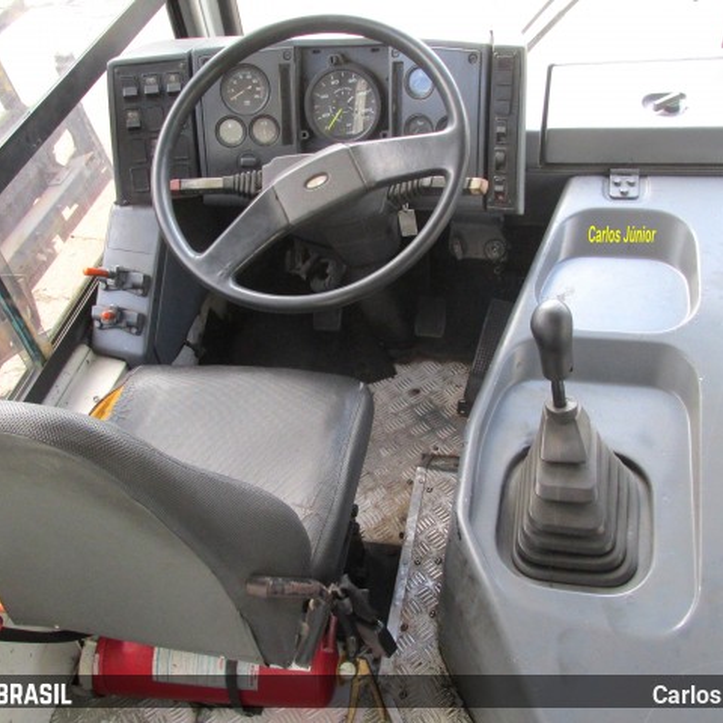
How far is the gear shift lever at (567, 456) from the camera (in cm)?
99.4
